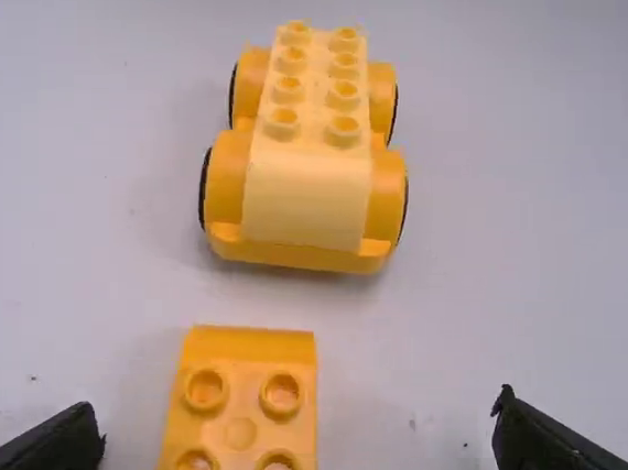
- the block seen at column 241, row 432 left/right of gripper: left
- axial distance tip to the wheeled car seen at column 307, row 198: 4cm
